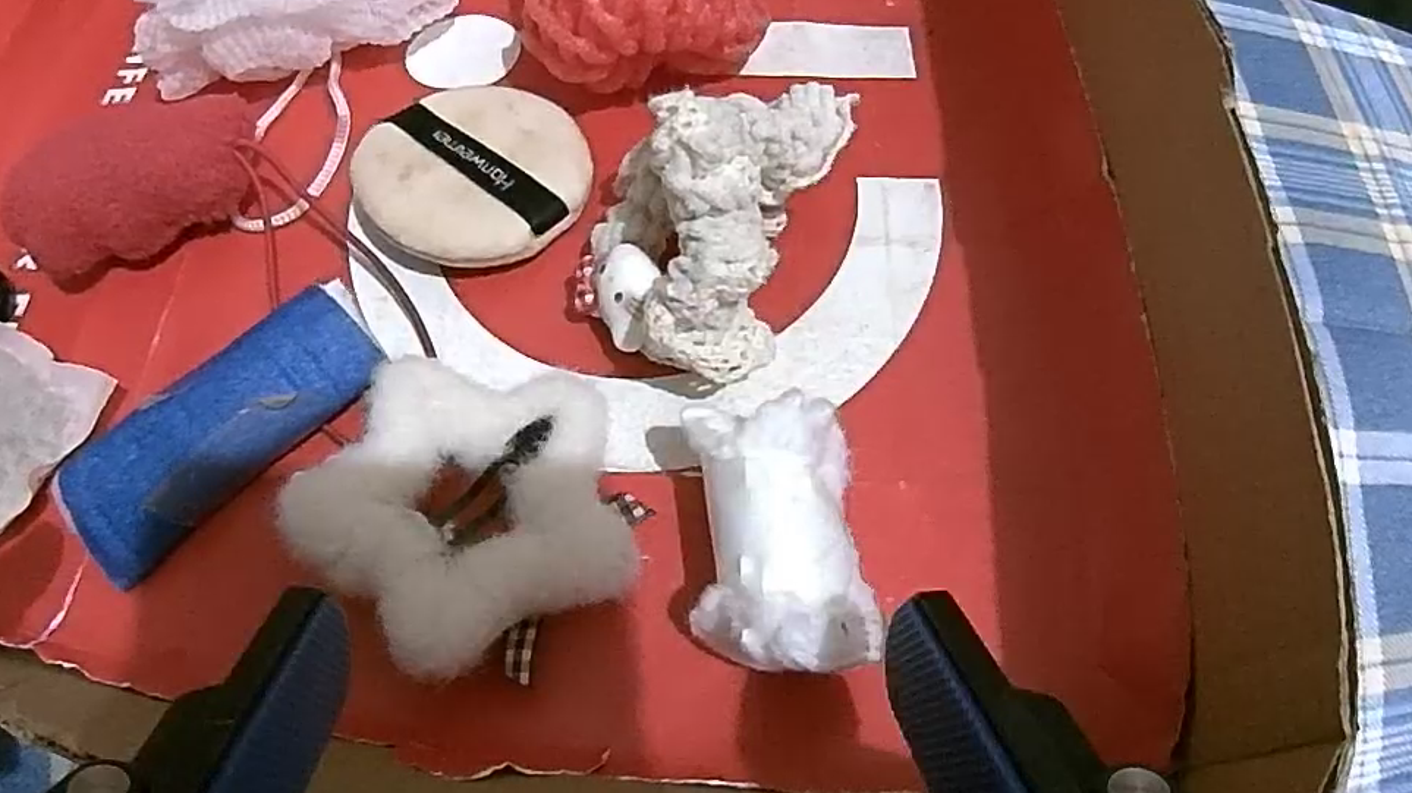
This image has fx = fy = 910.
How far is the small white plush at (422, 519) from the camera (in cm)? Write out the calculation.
Physical span ≈ 5.9 cm
Edges: (314, 572), (605, 430)
Apparent span = √((605 - 314)² + (572 - 430)²) = 324 px
Distance = focal length · physical span / apparent span = 910 · 5.9 / 324 = 16.6 cm
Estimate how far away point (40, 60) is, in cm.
25.2
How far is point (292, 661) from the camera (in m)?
0.093
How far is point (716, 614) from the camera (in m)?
0.141
